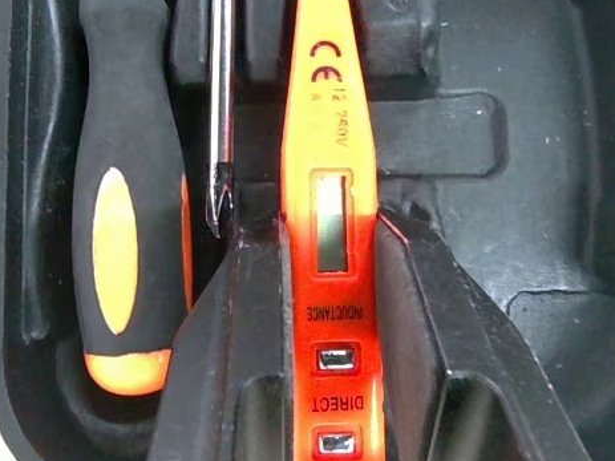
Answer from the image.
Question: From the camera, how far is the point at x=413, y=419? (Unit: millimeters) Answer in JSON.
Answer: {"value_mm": 68}

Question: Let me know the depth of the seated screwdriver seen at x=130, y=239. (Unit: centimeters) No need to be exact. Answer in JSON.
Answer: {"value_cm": 10}

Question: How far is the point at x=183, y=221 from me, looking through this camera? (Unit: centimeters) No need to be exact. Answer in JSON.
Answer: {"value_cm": 10}

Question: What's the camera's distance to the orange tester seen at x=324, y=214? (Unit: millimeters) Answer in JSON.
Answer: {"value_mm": 92}

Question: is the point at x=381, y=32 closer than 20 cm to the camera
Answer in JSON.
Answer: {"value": true}

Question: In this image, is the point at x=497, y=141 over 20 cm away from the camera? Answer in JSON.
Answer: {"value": false}

